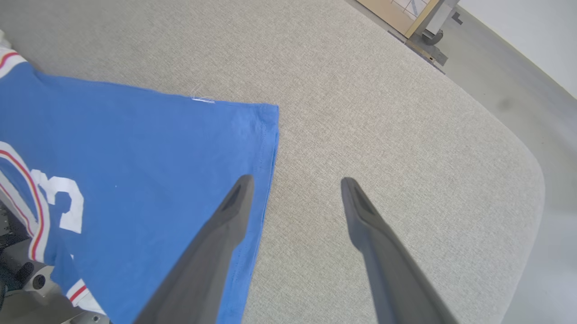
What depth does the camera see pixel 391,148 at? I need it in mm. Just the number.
270
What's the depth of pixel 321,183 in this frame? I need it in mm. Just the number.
249
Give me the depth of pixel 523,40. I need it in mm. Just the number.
685
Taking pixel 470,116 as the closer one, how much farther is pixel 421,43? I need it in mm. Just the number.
467
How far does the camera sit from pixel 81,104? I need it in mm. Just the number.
233
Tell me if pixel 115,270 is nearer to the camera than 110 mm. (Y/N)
N
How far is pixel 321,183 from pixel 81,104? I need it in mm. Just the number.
275
